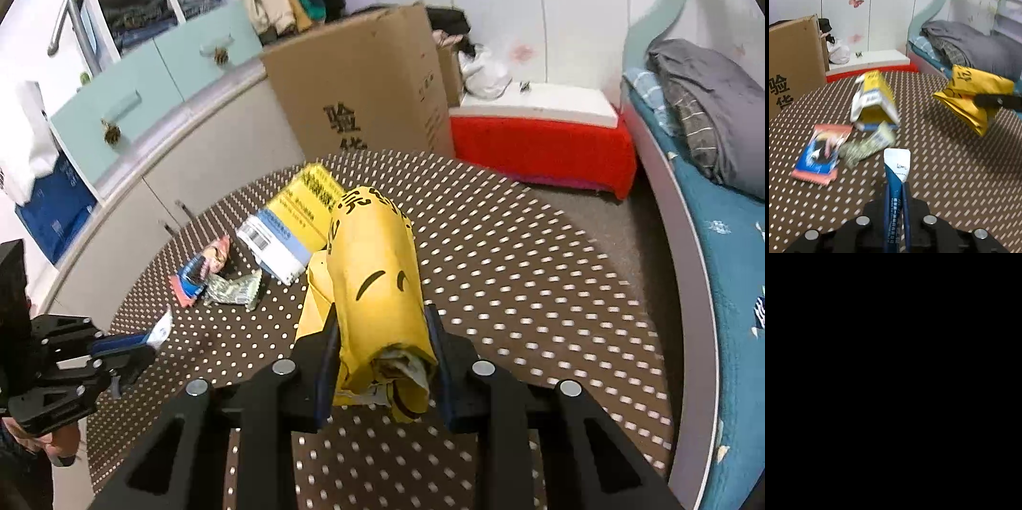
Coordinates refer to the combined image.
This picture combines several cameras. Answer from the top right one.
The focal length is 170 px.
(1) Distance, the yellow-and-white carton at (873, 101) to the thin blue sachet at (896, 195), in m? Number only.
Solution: 0.132
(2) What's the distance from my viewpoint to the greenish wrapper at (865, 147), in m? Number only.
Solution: 0.200
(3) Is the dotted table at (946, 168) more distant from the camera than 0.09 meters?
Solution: yes
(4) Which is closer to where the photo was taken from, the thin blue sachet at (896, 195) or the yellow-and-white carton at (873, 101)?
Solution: thin blue sachet
